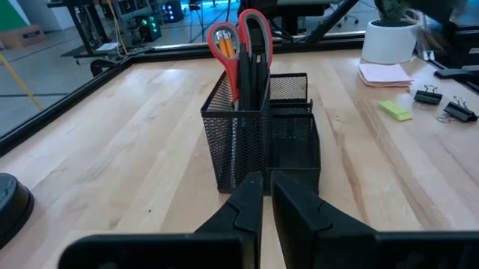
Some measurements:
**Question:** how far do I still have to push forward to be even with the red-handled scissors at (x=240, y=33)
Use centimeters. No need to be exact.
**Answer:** 18 centimeters.

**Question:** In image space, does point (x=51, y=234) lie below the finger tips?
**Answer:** Yep.

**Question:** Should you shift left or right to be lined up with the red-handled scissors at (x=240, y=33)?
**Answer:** Left.

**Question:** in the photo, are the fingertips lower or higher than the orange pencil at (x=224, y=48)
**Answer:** Lower.

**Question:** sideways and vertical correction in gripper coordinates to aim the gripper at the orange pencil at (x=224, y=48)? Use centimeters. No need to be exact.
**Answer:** Left 3 centimeters, then up 6 centimeters.

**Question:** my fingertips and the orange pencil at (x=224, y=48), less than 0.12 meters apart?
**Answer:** Nope.

